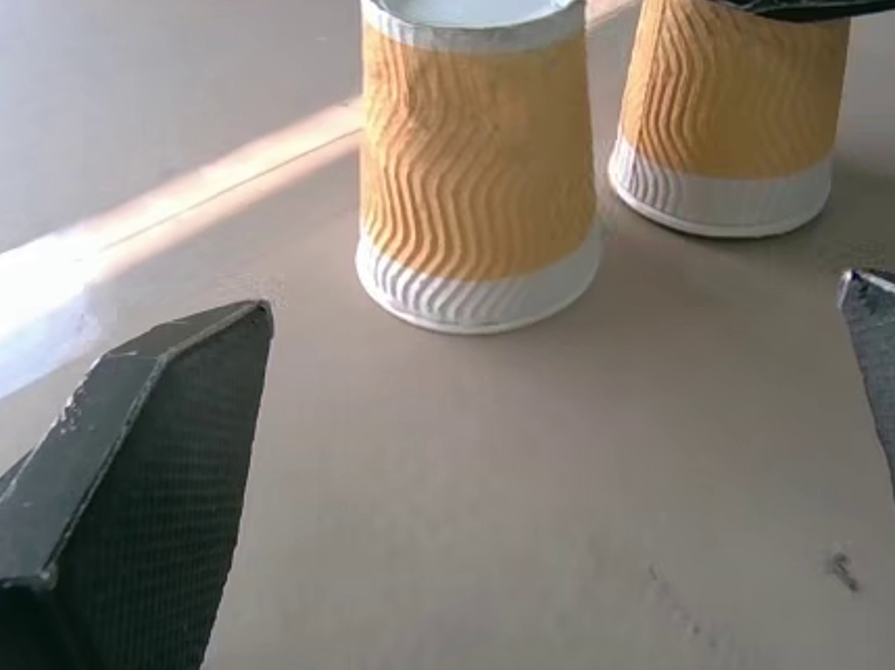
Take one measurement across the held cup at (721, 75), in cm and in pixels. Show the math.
True size ≈ 6.6 cm
Edge pixels: (631, 58), (840, 98)
Size in pixels = √((840 - 631)² + (98 - 58)²) = 213 px
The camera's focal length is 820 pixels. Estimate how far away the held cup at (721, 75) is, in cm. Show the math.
Depth = focal length × true size / size in pixels = 820 × 6.6 / 213 = 25.4 cm
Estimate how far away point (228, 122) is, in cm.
33.0
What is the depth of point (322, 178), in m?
0.300
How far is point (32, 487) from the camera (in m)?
0.063
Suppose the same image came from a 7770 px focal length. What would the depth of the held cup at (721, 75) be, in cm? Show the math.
Depth = focal length × true size / size in pixels = 7770 × 6.6 / 213 = 240.8 cm
